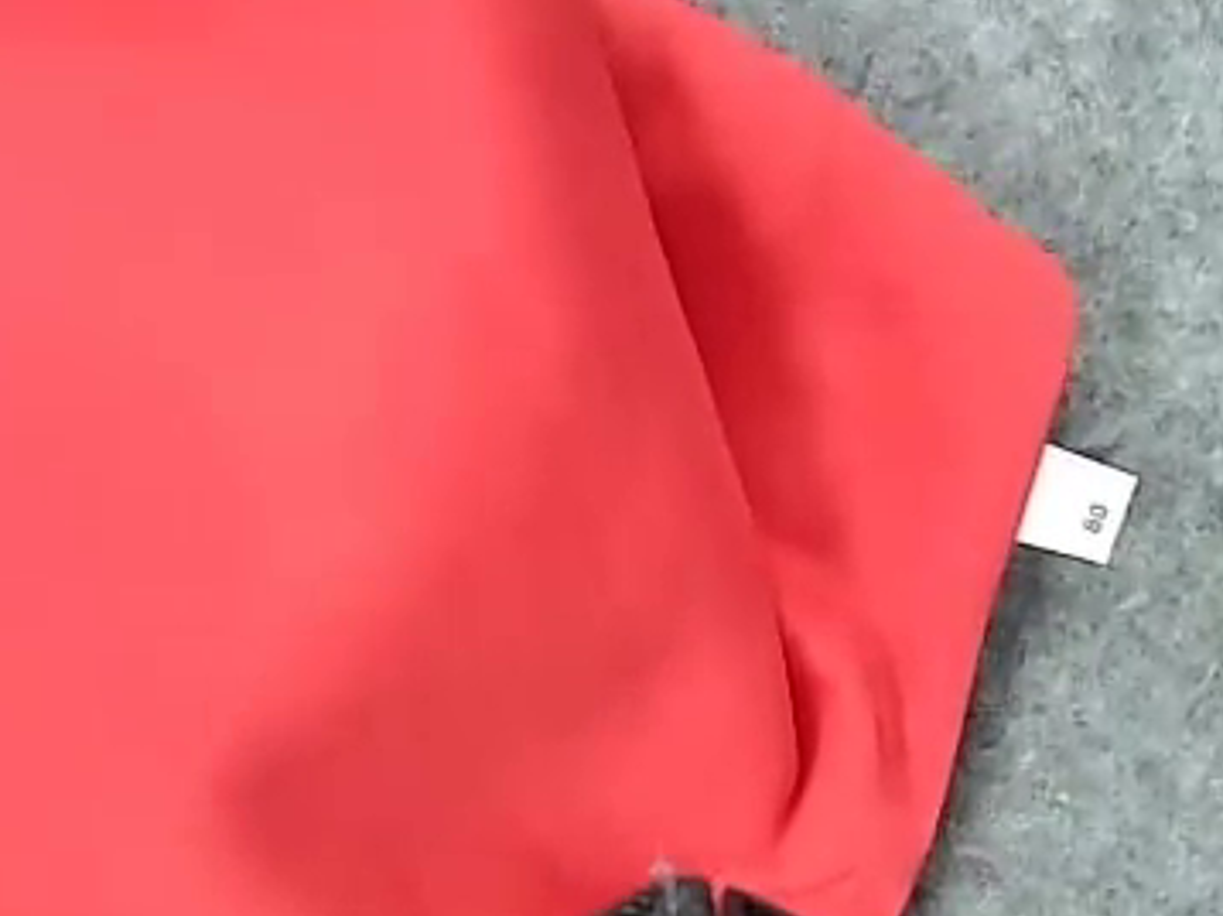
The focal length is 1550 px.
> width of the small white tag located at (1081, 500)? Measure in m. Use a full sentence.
From the image, the width of the small white tag located at (1081, 500) is estimated at 0.015m.
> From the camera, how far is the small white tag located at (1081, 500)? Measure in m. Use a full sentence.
The camera depth at the small white tag located at (1081, 500) is 0.233m.
